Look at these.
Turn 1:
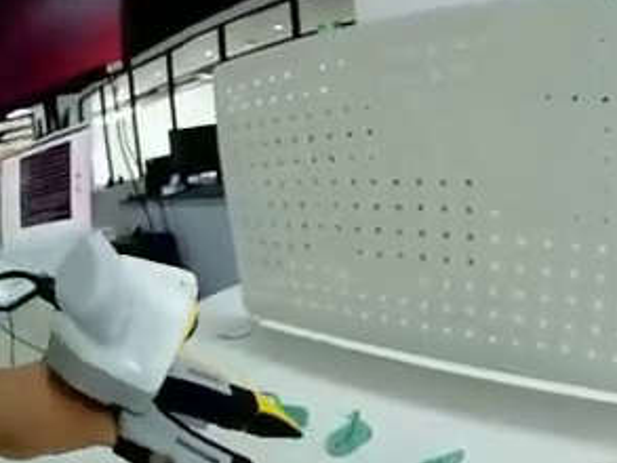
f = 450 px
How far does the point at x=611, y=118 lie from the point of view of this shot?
About 292 mm from the camera.

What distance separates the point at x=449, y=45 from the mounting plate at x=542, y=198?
Roughly 163 mm.

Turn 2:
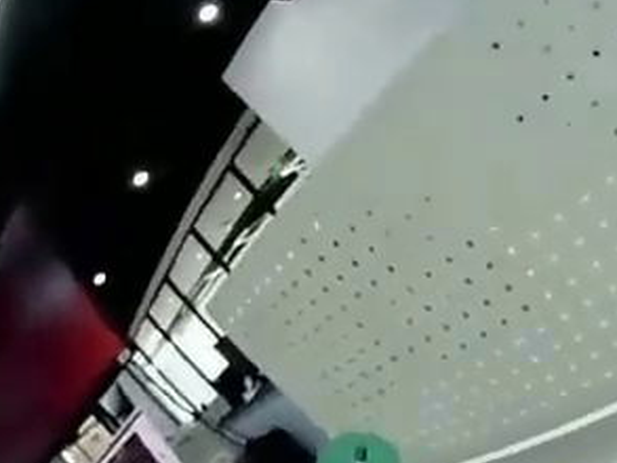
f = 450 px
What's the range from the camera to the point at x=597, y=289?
I'd estimate 308 mm.

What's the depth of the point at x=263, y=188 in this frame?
Roughly 4206 mm from the viewpoint.

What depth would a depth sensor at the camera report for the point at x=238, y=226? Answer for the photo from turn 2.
4535 mm.

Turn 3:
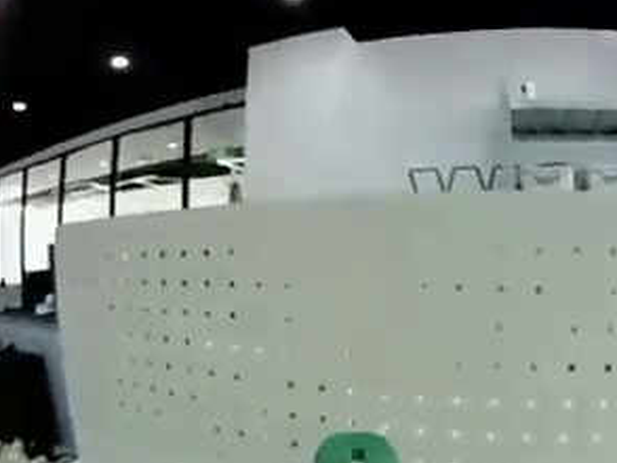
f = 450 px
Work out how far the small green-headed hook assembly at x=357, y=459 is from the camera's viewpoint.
Close to 119 mm.

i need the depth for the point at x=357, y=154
I'd say 2805 mm.

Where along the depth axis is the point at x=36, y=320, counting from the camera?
It's about 2254 mm away.

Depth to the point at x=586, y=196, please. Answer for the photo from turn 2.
Its depth is about 287 mm.

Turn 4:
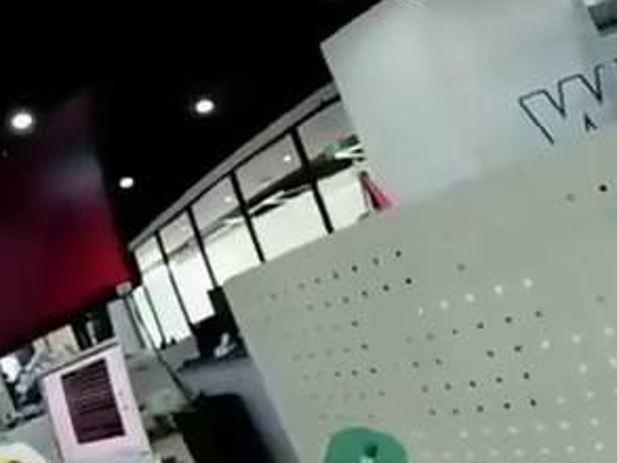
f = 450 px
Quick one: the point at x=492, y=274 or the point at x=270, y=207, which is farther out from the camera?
The point at x=270, y=207 sits farther back.

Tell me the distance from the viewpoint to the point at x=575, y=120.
2209 mm.

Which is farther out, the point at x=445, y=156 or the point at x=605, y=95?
The point at x=445, y=156 is further.

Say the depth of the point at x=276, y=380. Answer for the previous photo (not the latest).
It's 336 mm away.

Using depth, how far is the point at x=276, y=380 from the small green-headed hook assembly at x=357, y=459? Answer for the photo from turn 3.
I'd say 226 mm.

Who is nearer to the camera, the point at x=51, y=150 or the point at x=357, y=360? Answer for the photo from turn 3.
Looks like the point at x=357, y=360.

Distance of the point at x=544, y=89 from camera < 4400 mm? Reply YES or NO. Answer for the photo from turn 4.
YES

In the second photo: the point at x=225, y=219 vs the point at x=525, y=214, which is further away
I'd go with the point at x=225, y=219.

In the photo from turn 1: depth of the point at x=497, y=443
I'd say 323 mm.

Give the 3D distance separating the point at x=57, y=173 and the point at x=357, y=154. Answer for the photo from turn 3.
My estimate is 3858 mm.

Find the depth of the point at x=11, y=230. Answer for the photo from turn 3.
The point at x=11, y=230 sits about 4596 mm away.

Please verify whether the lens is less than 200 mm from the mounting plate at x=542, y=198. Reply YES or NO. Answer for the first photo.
NO

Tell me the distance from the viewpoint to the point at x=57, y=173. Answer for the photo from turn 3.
Close to 4738 mm.

